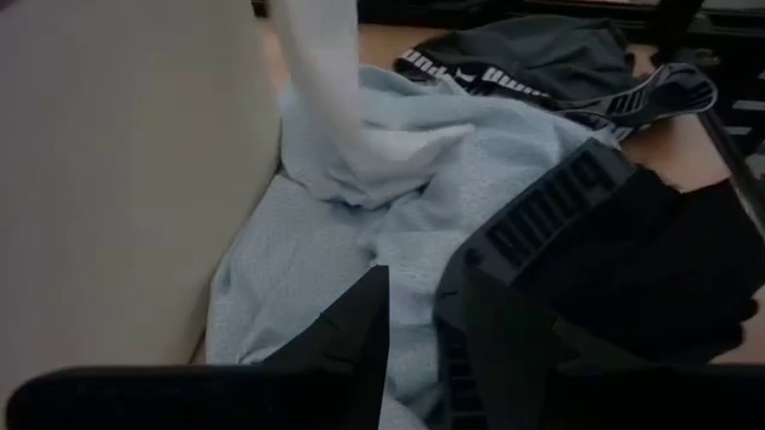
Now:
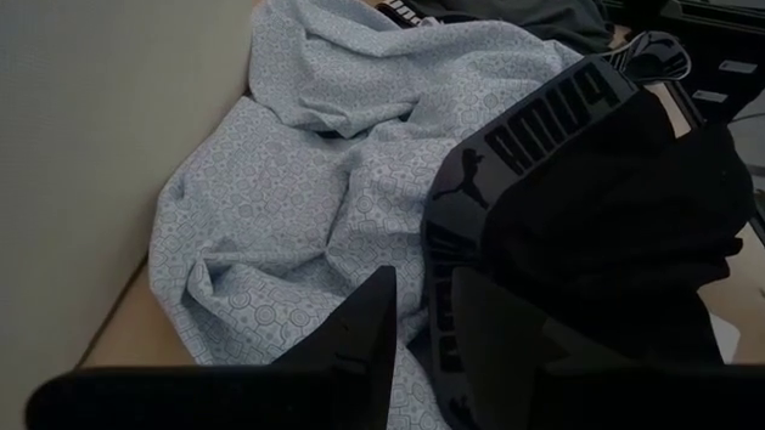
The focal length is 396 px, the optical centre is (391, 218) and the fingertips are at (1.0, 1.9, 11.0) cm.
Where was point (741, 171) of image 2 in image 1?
[753, 235]
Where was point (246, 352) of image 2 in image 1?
out of view
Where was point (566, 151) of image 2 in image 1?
[564, 236]
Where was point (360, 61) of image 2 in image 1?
[379, 137]
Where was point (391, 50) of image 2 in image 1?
[406, 124]
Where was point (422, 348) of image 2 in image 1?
[436, 420]
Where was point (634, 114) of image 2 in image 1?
[630, 198]
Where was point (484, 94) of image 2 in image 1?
[487, 183]
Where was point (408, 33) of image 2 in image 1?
[422, 107]
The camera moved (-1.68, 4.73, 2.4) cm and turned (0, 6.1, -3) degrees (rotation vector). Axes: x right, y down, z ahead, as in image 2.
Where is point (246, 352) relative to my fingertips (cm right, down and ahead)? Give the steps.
Match in image 1: out of view, so can't triangulate
Depth by eye: about 15.6 cm
Right of the camera = (x - centre x) * depth / focal length = (246 - 391) * 15.6 / 396 = -5.7 cm
Down from the camera = (y - centre y) * depth / focal length = (352 - 218) * 15.6 / 396 = 5.3 cm
Offset = (right, down, depth) - fingertips = (-5.7, 5.3, 15.6) - (1.0, 1.9, 11.0) = (-6.7, 3.4, 4.6) cm
Is that point where the fingertips would close? no
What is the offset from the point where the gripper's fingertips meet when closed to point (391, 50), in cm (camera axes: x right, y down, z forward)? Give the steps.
Match in image 1: (406, 124)
Lens distortion: small
With the camera's turn undone = (406, 124) rotated by (0, -6.1, 3) degrees = (369, 124)
Parallax in y = 124 - 50 = 74 px
Pixels from centre = 124 - 218 = -94 px
Depth = (focal length * move down - pixels from centre * move ahead) / parallax = (396 * 4.73 - (-94) * 2.4) / 74 = (1873.08 - (-225.6)) / 74 = 2098.68 / 74 = 28.4 cm
Right of the camera = (x - centre x) * depth / focal length = (391 - 391) * 28.4 / 396 = 0.0 cm
Down from the camera = (y - centre y) * depth / focal length = (50 - 218) * 28.4 / 396 = -12.0 cm
Offset = (right, down, depth) - fingertips = (0.0, -12.0, 28.4) - (1.0, 1.9, 11.0) = (-1.0, -13.9, 17.4) cm
Is that point where the fingertips would close? no
